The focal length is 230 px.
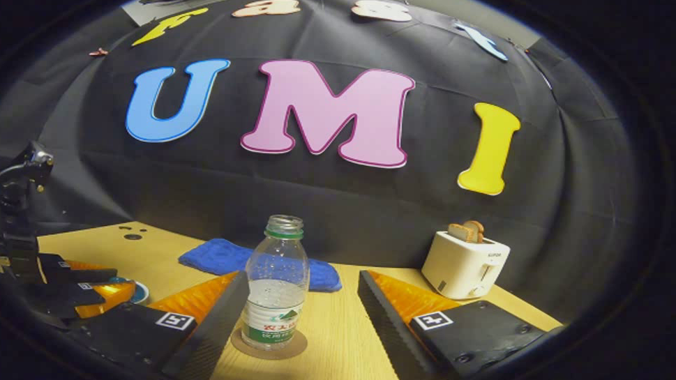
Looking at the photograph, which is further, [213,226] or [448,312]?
[213,226]

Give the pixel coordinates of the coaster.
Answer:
(291, 348)

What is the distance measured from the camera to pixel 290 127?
1.876 feet

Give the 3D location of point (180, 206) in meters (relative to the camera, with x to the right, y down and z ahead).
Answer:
(-0.461, 0.044, 0.562)

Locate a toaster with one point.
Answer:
[464,262]

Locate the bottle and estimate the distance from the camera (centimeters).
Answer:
[275, 286], 20.5 centimeters

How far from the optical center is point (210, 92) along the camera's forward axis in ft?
1.755

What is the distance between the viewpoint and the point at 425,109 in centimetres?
60.8

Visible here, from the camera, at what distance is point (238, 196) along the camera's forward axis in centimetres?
57.6

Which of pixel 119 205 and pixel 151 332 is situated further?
pixel 119 205

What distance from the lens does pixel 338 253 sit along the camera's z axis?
61.8cm

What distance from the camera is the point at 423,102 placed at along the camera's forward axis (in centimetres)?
60.7

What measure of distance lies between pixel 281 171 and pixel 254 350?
1.542 ft

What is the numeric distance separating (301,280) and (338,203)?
1.275 feet

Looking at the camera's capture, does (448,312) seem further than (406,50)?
No

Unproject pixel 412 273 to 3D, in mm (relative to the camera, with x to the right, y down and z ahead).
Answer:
(233, 271, 619)

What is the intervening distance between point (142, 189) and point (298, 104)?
22.25 inches

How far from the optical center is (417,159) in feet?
2.001

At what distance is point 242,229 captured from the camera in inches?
23.15

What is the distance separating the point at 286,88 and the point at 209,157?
0.301 metres
